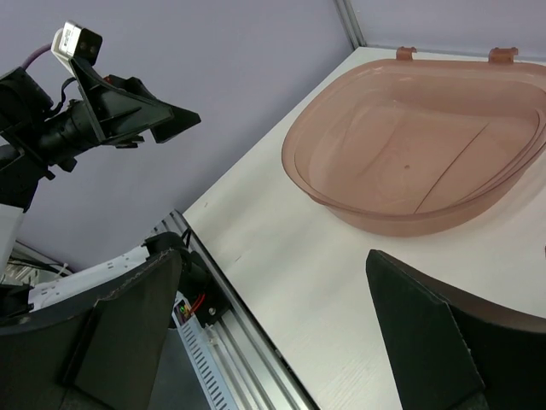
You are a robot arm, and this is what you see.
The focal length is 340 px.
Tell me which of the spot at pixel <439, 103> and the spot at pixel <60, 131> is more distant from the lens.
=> That would be the spot at pixel <439, 103>.
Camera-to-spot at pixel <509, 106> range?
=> Looks like 52.8 cm.
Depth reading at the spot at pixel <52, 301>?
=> Roughly 50.4 cm.
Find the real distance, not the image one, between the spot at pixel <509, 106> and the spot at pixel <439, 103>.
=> My estimate is 13.0 cm.
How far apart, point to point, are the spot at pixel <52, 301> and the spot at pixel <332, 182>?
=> Around 51.9 cm, point to point.
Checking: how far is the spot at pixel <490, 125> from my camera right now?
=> Depth: 56.2 cm.
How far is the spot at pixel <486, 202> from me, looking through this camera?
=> Its depth is about 44.1 cm.
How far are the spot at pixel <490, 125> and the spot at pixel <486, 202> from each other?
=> roughly 19.9 cm
